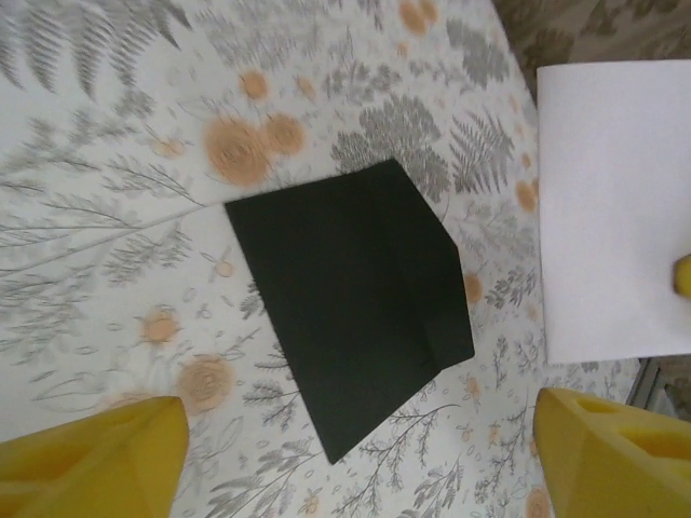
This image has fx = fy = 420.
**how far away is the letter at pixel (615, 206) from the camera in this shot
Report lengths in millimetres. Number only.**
177

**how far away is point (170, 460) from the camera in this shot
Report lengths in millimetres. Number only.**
88

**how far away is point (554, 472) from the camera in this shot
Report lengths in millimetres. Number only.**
85

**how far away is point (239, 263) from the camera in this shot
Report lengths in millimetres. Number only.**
253

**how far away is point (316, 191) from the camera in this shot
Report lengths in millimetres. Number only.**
301

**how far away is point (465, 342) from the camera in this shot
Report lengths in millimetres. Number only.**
363

